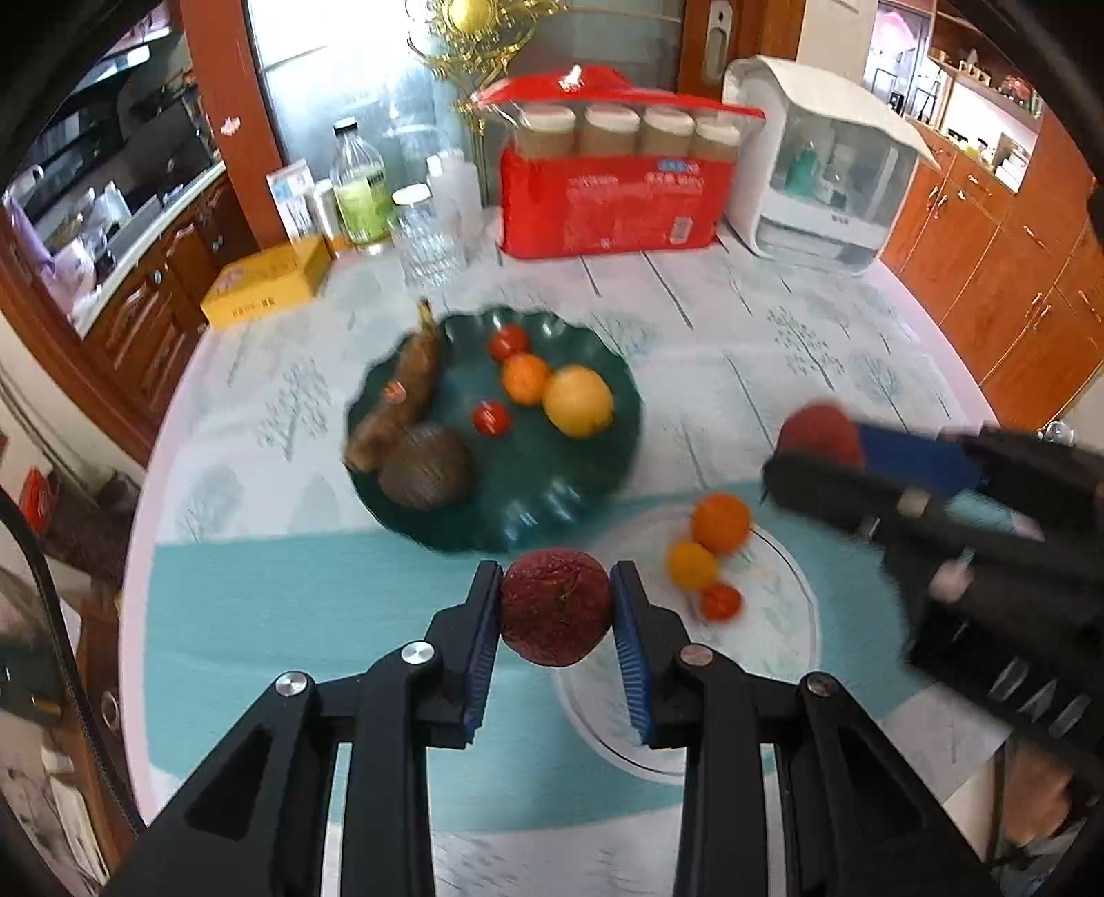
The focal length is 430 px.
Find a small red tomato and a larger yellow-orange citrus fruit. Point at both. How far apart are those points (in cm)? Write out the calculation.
Small red tomato: at (511, 337), depth: about 36.0 cm
Larger yellow-orange citrus fruit: at (577, 397), depth: about 30.5 cm
Offset in the image plane: about 8.2 cm
Depth offset = 36.0 - 30.5 = 5.5 cm
Distance = sqrt(offset in the image plane^2 + depth offset^2) = sqrt(8.2^2 + 5.5^2) = 9.9 cm
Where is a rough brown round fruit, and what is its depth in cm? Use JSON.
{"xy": [557, 602], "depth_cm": 10.1}
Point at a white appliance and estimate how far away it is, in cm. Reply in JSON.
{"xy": [822, 179], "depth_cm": 37.4}
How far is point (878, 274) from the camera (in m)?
0.511
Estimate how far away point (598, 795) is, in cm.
21.3
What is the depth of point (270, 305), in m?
0.435
